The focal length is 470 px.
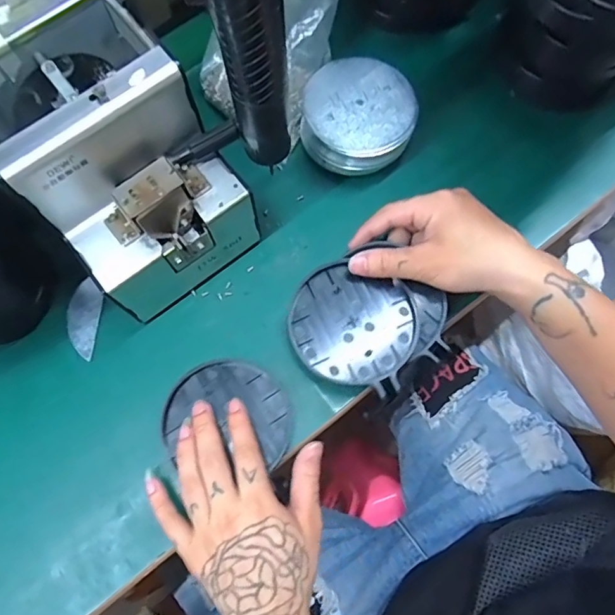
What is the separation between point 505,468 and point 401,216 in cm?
29.3

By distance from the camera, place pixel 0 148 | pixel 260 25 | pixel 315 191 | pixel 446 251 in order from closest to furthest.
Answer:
pixel 260 25, pixel 0 148, pixel 446 251, pixel 315 191

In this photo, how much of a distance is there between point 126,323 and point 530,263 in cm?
32.0

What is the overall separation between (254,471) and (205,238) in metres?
0.174

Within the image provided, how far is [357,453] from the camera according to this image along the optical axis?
0.958 meters

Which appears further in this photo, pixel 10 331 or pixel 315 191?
pixel 315 191

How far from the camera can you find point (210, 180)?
0.345 metres

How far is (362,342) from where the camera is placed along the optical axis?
0.366 metres

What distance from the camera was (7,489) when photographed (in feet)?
1.182

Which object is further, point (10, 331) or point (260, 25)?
point (10, 331)

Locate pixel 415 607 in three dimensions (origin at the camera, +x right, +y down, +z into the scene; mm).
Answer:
(98, 272, 407)

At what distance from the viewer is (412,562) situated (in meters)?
0.458

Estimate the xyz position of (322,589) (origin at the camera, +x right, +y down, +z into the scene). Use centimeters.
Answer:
(1.5, 28.8, 45.9)

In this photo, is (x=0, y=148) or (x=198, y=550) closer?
(x=0, y=148)

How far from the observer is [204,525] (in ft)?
1.057

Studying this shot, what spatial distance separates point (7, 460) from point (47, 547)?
0.077m

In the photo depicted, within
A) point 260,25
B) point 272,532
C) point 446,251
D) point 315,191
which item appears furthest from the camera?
point 315,191

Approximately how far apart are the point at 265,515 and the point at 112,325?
0.669 ft

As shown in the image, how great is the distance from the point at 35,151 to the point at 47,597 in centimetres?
31.2

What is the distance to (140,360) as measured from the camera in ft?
1.273

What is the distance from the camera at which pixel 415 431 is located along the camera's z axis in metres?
0.561

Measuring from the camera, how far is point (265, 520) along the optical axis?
12.37 inches

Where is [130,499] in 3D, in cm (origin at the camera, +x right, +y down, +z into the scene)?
(-13.7, 14.9, 35.4)
